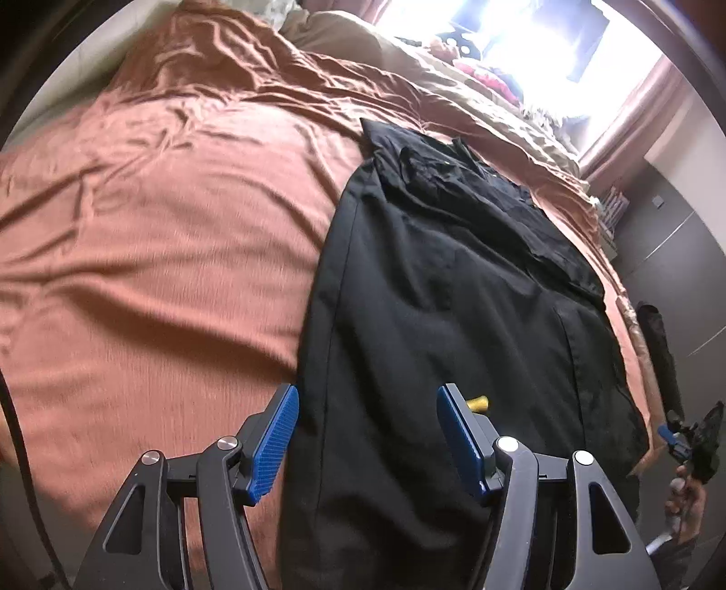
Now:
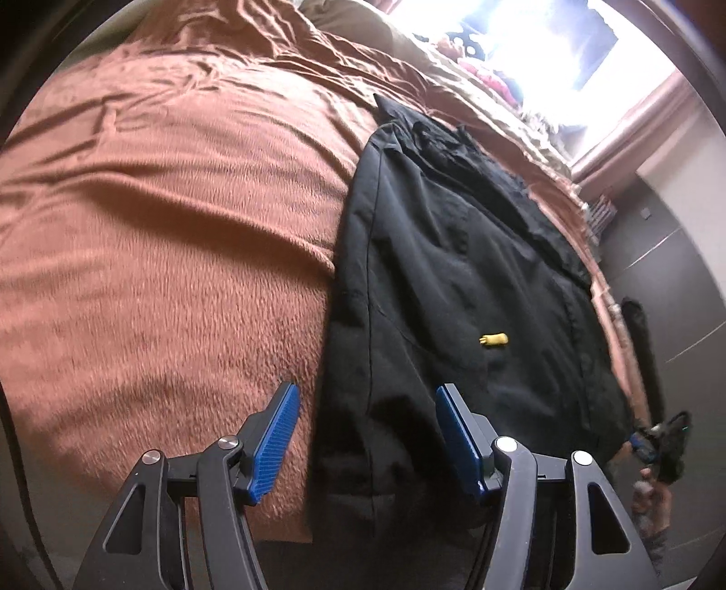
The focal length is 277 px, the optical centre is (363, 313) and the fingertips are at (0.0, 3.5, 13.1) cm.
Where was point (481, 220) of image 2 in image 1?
[470, 262]
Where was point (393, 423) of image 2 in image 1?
[345, 513]
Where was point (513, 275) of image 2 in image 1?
[503, 324]
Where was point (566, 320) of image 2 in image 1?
[567, 357]
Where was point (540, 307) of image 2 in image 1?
[536, 349]
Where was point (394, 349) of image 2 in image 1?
[350, 446]
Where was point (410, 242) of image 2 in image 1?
[381, 314]
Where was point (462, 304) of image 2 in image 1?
[435, 376]
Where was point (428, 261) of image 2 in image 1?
[400, 333]
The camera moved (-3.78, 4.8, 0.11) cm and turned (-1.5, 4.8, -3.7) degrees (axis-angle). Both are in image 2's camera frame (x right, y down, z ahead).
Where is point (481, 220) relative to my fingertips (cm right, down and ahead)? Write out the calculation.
Same point in image 1: (470, 262)
Lens distortion: too large to triangulate
Estimated depth ≈ 26.7 cm
Right of the camera ≈ 12.6 cm
Down from the camera ≈ -10.0 cm
From the fingertips = (right, down, depth) - fingertips = (12.6, -10.0, 26.7) - (0.0, 3.5, 13.1) = (12.6, -13.5, 13.6) cm
Between the fingers? no
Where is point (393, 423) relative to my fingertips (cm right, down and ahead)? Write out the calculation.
Same point in image 1: (345, 513)
Lens distortion: too large to triangulate
Estimated depth ≈ 11.9 cm
Right of the camera ≈ 1.3 cm
Down from the camera ≈ 5.0 cm
From the fingertips = (right, down, depth) - fingertips = (1.3, 5.0, 11.9) - (0.0, 3.5, 13.1) = (1.3, 1.5, -1.2) cm
Between the fingers? maybe
